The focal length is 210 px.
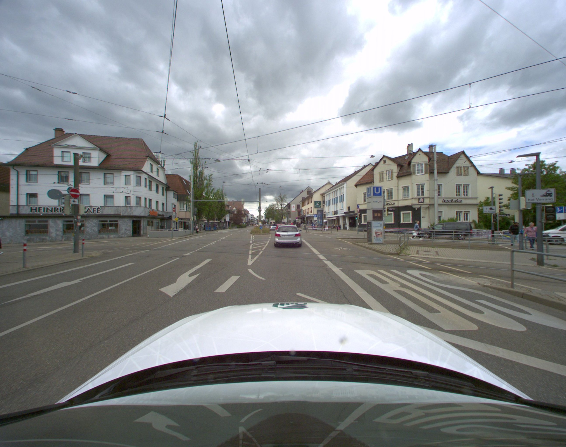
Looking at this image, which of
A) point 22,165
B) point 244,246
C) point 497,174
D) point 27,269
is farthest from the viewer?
point 497,174

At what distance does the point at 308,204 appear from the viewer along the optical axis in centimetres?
6917

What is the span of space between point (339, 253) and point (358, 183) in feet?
102

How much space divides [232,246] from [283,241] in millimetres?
4528

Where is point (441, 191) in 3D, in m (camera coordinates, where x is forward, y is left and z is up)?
(31.00, -22.68, 4.45)

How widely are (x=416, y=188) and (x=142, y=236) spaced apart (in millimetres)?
40912

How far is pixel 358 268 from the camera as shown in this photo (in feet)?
24.5

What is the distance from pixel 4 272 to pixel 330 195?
173 feet

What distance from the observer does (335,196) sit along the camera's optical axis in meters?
51.3

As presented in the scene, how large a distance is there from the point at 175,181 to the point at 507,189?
66034 millimetres

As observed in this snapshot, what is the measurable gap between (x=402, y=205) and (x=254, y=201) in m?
24.3

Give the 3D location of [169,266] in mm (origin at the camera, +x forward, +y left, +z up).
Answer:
(8238, 4585, -1708)

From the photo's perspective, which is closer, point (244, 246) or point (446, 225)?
point (244, 246)

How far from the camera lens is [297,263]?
8.43 metres

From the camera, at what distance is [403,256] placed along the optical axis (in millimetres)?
9862

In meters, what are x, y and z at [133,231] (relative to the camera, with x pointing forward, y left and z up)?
(35.36, 25.58, -1.49)

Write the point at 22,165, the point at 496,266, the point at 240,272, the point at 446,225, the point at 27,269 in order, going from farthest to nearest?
the point at 22,165, the point at 446,225, the point at 27,269, the point at 496,266, the point at 240,272

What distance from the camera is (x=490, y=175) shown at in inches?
1496

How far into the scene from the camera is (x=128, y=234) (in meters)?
29.7

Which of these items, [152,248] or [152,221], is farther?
[152,221]

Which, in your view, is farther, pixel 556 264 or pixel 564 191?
pixel 564 191

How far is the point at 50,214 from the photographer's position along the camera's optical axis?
91.4 ft

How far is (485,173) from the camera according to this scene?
3876cm
